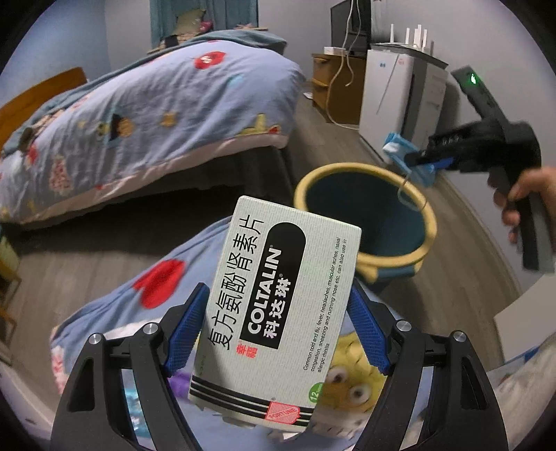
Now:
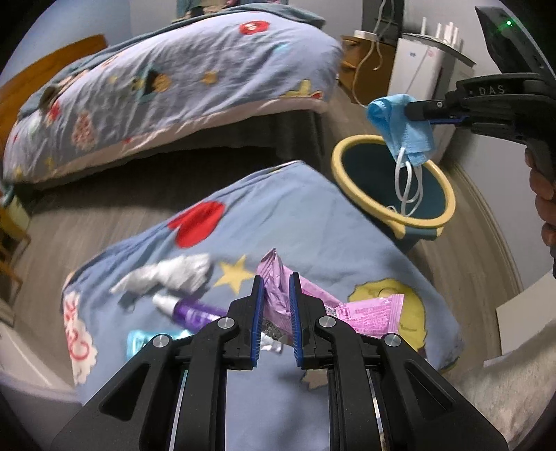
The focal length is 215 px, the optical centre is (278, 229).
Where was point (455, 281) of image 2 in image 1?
[446, 299]
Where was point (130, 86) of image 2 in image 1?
[97, 132]
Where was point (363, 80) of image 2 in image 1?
[336, 98]
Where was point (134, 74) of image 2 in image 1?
[99, 119]
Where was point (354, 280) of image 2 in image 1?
hidden
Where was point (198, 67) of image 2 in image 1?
[158, 109]
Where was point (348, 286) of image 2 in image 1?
hidden
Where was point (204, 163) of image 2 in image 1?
[178, 203]
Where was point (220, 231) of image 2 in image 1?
[182, 291]
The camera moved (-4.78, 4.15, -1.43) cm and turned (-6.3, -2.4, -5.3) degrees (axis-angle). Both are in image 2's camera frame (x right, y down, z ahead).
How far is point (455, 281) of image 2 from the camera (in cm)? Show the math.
Match in image 1: (446, 299)
Lens distortion: too large to triangulate
Depth by eye ≈ 47.9 cm
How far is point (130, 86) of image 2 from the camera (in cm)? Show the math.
Match in image 1: (97, 132)
Lens distortion: too large to triangulate
Depth by eye ≈ 40.2 cm
